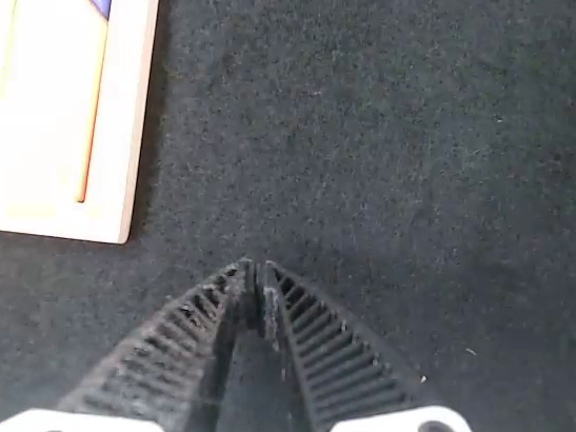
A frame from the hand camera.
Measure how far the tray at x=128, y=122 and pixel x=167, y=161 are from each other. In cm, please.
It's about 1.5 centimeters.
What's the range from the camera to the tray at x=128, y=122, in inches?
Approximately 5.4 inches.
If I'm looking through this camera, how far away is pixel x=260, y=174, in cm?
About 14.0 centimeters from the camera.
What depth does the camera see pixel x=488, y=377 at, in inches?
Looks like 5.7 inches.
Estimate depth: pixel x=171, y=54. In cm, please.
Approximately 14.3 centimeters.
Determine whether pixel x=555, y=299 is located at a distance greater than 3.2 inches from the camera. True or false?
true
